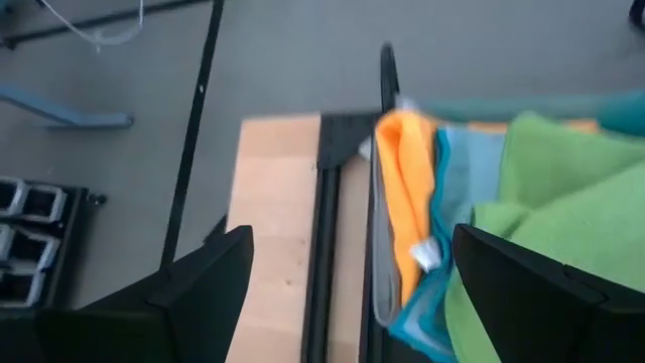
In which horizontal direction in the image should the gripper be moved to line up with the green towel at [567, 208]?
right

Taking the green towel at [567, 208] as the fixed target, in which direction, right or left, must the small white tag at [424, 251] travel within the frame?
right

